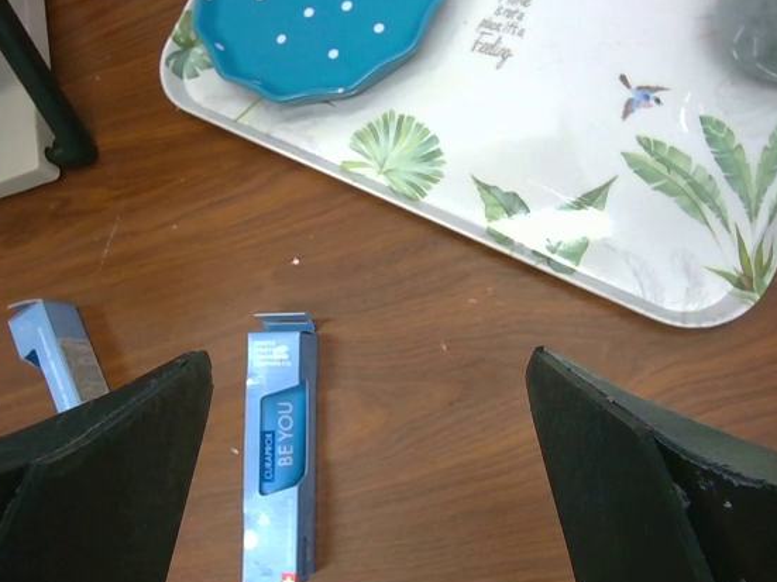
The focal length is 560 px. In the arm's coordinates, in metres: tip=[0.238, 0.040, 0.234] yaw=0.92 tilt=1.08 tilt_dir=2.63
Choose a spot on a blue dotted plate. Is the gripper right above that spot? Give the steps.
Blue dotted plate: pixel (306, 26)
Spot straight below the gripper: (452, 386)
Offset right in the image ≈ -0.097 m
Offset up in the image ≈ 0.259 m
Image right, in the arm's axes = (cos(yaw), sin(yaw)) = (cos(0.92), sin(0.92)) = (0.606, 0.796)
Image up, in the arm's axes = (-sin(yaw), cos(yaw)) = (-0.796, 0.606)
Move = offset right · image right + offset up · image up = -0.097 · (0.606, 0.796) + 0.259 · (-0.796, 0.606) = (-0.265, 0.080) m
Goal = tip + move = (0.238, 0.040) + (-0.265, 0.080) = (-0.027, 0.120) m
Length of the move = √((-0.265)² + 0.080²) = 0.277 m
Lined up (within 0.02 m)? 0.277 ≥ 0.02, so no
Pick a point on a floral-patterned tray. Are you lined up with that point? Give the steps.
Floral-patterned tray: pixel (569, 124)
Spot straight below the gripper: (452, 386)
Offset right in the image ≈ 0.081 m
Offset up in the image ≈ 0.168 m
Image right, in the arm's axes = (cos(yaw), sin(yaw)) = (cos(0.92), sin(0.92)) = (0.606, 0.796)
Image up, in the arm's axes = (-sin(yaw), cos(yaw)) = (-0.796, 0.606)
Move = offset right · image right + offset up · image up = 0.081 · (0.606, 0.796) + 0.168 · (-0.796, 0.606) = (-0.085, 0.166) m
Goal = tip + move = (0.238, 0.040) + (-0.085, 0.166) = (0.153, 0.206) m
Length of the move = √((-0.085)² + 0.166²) = 0.186 m
Lined up (within 0.02 m)? 0.186 ≥ 0.02, so no
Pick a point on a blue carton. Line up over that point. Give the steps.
Blue carton: pixel (281, 385)
Spot straight below the gripper: (452, 386)
Offset right in the image ≈ -0.105 m
Offset up in the image ≈ 0.001 m
Image right, in the arm's axes = (cos(yaw), sin(yaw)) = (cos(0.92), sin(0.92)) = (0.606, 0.796)
Image up, in the arm's axes = (-sin(yaw), cos(yaw)) = (-0.796, 0.606)
Move = offset right · image right + offset up · image up = -0.105 · (0.606, 0.796) + 0.001 · (-0.796, 0.606) = (-0.064, -0.083) m
Goal = tip + move = (0.238, 0.040) + (-0.064, -0.083) = (0.174, -0.043) m
Length of the move = √((-0.064)² + (-0.083)²) = 0.105 m
Already lined up (within 0.02 m)? 0.105 ≥ 0.02, so no
